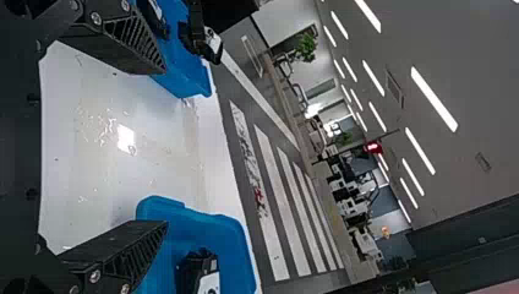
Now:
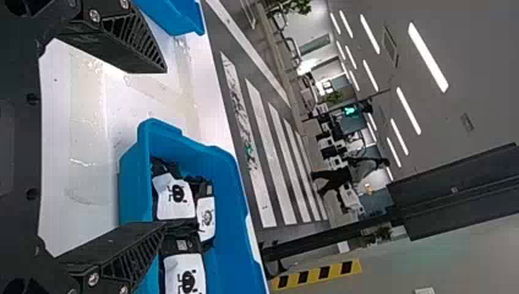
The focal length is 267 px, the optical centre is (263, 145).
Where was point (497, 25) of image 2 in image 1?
[499, 67]
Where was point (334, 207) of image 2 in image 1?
[351, 254]
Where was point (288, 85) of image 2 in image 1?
[296, 128]
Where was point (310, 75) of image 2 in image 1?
[317, 118]
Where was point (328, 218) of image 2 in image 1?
[345, 266]
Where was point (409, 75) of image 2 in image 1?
[416, 115]
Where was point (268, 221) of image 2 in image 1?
[280, 273]
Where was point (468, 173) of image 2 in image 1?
[494, 221]
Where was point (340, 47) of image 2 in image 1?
[345, 90]
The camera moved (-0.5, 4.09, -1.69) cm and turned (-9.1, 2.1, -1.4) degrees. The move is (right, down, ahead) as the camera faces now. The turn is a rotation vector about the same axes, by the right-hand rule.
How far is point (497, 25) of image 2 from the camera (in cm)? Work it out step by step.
In image 1: (499, 67)
Lens distortion: small
Without the rotation = (499, 67) rotated by (9.1, -2.1, 1.4) degrees = (498, 28)
Disparity in y = 28 - 25 = 3 px, too small to triangulate
Depth by eye: about 252.4 cm
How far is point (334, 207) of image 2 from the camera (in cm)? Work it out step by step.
In image 1: (351, 254)
Lens distortion: small
Without the rotation = (351, 254) rotated by (9.1, -2.1, 1.4) degrees = (334, 208)
Disparity in y = 208 - 207 = 1 px, too small to triangulate
Depth by eye: about 693.5 cm
